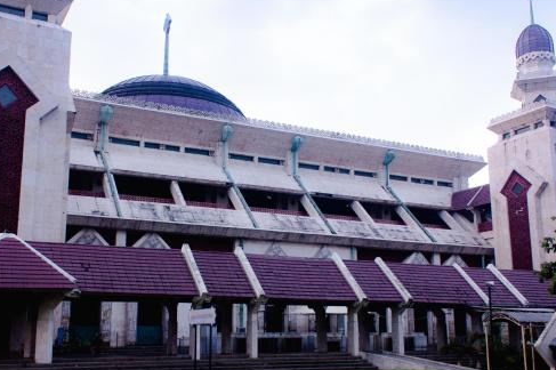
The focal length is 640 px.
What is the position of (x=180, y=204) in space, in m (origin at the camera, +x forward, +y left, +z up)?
(38.81, 5.93, -1.23)

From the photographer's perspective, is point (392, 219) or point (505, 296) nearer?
point (505, 296)

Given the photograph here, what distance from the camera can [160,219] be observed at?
3636 centimetres

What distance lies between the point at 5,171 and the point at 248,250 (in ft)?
50.2

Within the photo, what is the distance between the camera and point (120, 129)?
41897 mm

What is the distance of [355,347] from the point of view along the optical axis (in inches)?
1175

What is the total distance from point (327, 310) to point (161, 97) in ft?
74.0

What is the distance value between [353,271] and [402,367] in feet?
19.1

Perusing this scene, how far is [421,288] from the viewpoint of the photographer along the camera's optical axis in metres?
32.3

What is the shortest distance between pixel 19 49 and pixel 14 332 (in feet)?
45.3

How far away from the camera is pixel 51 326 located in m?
23.9

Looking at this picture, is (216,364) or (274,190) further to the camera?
(274,190)

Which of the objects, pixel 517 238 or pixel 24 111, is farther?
pixel 517 238

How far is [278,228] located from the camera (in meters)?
40.1

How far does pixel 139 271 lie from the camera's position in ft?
87.2

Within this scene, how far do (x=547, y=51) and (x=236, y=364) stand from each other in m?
36.6

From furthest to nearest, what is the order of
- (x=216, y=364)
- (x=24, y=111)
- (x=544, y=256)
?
(x=544, y=256), (x=24, y=111), (x=216, y=364)

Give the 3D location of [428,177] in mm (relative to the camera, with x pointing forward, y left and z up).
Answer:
(53069, -12432, 595)

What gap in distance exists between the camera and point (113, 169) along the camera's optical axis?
38.9 metres

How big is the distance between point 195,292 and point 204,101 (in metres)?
27.9

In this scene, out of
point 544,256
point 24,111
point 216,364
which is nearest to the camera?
point 216,364

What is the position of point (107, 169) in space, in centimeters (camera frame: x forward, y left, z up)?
(3860, 1035, 93)

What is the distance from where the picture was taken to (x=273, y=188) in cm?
4342
